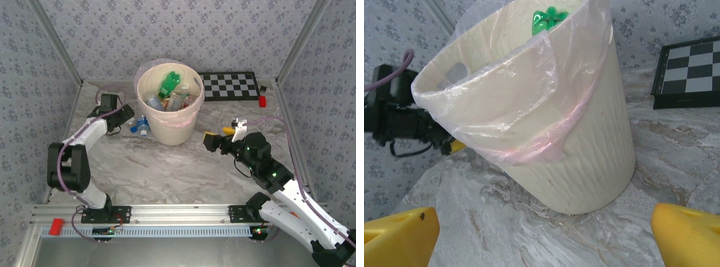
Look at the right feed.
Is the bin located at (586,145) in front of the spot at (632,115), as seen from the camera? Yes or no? Yes
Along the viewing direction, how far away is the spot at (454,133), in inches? About 9.0in
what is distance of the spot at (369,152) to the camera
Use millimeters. About 640mm
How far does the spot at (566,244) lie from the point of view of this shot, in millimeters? About 353mm
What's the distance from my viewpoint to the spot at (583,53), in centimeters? About 18.4cm
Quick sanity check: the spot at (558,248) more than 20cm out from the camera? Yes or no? Yes
